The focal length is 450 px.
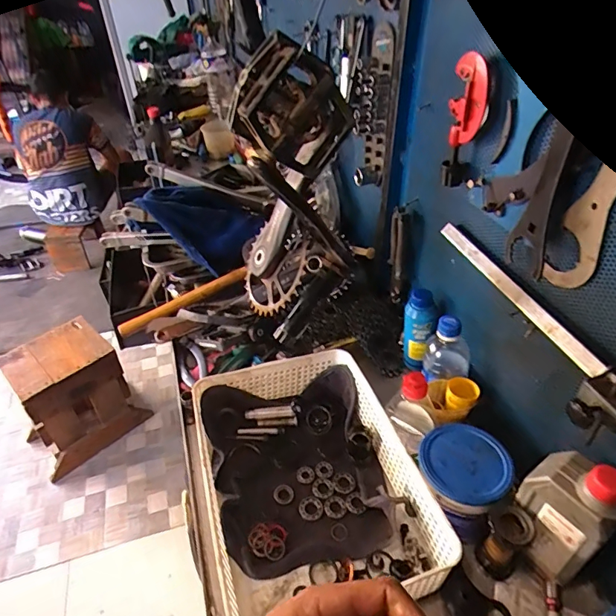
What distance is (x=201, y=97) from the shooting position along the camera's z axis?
80.94 inches

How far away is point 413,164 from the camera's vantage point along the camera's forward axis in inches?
27.84

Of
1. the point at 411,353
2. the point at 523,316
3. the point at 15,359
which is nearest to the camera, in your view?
the point at 523,316

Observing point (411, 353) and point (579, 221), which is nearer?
point (579, 221)

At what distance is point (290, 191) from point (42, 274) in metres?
2.397

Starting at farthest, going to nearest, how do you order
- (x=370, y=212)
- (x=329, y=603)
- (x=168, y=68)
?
(x=168, y=68), (x=370, y=212), (x=329, y=603)

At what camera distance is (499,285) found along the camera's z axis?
1.749ft

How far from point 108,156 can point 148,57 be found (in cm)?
60.1

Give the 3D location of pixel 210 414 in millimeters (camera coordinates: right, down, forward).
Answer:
(-144, 156, 657)

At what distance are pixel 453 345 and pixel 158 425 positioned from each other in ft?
4.464

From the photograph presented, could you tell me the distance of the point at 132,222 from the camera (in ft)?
2.929

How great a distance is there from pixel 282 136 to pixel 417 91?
324mm

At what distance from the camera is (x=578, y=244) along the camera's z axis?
0.444 m

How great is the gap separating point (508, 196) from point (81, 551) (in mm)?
1511

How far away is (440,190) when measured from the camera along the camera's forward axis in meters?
0.660

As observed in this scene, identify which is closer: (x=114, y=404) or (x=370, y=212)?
(x=370, y=212)

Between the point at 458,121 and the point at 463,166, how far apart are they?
0.066 metres

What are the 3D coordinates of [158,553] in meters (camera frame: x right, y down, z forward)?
(-0.450, 0.735, 1.350)

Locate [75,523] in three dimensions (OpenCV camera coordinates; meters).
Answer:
(-0.732, 0.677, 1.405)

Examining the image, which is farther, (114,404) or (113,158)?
(113,158)

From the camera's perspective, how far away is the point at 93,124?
7.254 ft

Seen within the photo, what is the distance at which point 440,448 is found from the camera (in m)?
0.554

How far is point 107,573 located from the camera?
4.323 ft
